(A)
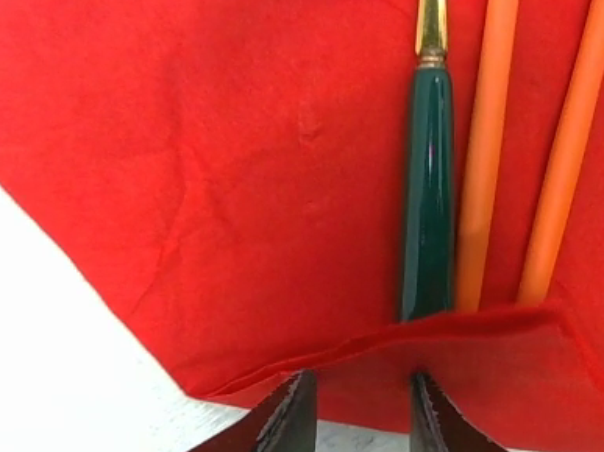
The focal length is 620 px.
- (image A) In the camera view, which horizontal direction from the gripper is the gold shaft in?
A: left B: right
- B
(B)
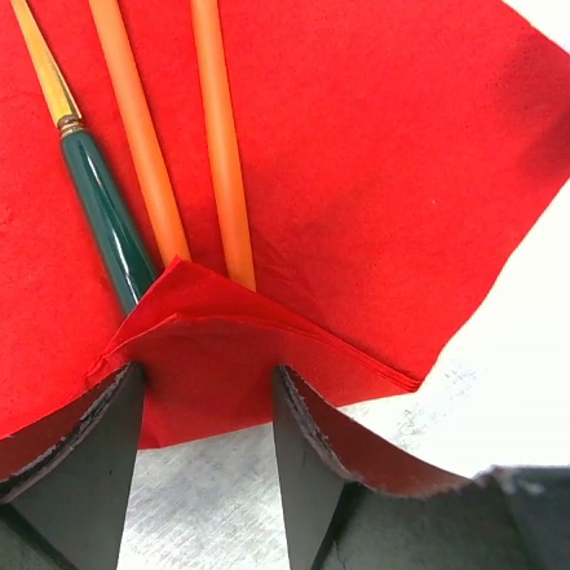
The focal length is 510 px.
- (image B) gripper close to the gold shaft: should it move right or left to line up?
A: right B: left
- B
